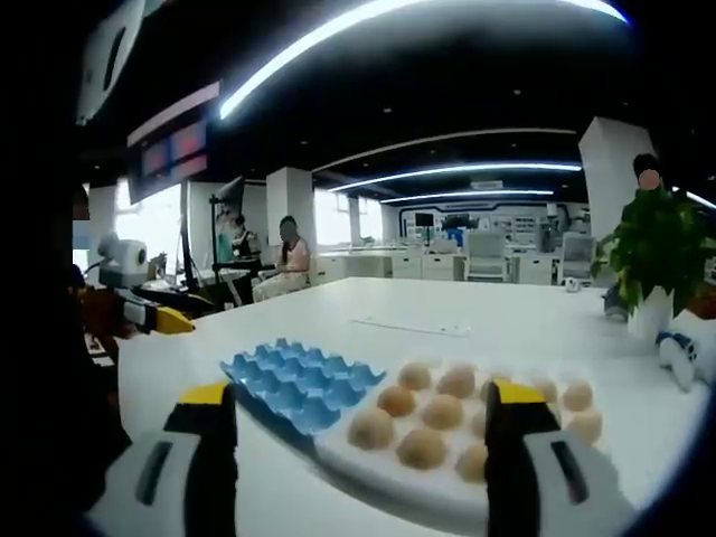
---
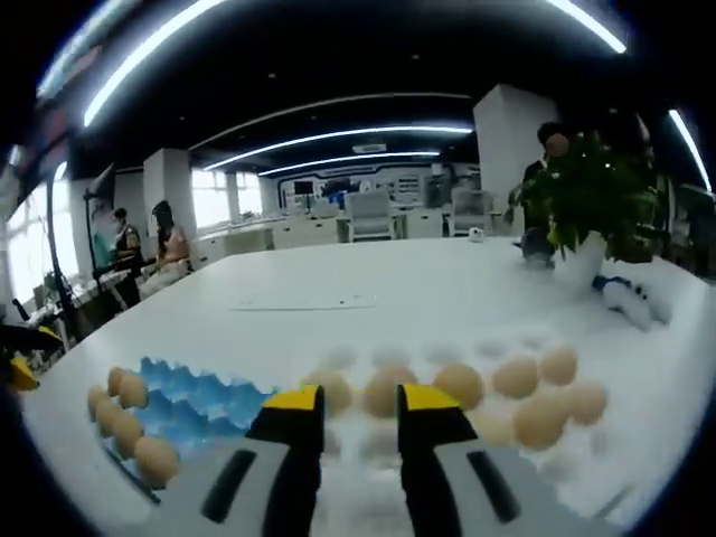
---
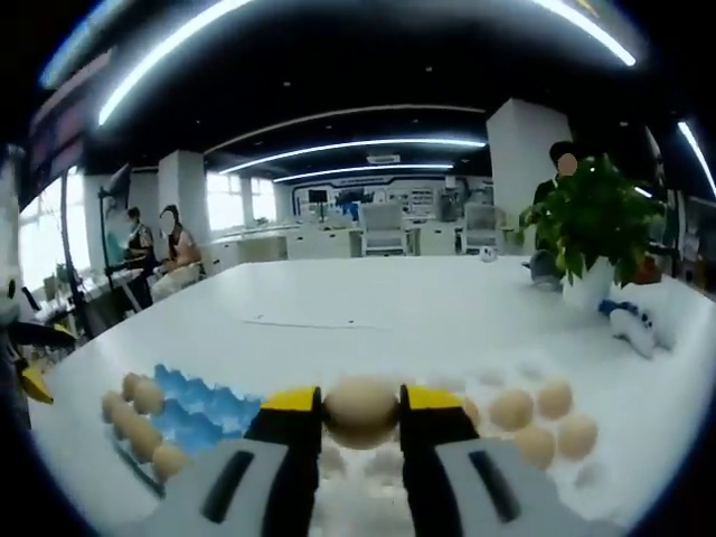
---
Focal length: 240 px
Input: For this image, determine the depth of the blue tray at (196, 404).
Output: 0.16 metres
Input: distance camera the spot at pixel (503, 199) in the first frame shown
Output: 5.36 metres
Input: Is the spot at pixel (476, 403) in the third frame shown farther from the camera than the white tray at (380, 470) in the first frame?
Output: Yes
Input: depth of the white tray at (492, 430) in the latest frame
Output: 0.14 metres
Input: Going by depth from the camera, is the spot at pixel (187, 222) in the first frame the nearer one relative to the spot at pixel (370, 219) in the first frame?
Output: Yes
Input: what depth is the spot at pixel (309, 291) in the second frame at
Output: 0.49 metres
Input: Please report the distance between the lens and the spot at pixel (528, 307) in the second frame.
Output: 0.32 metres
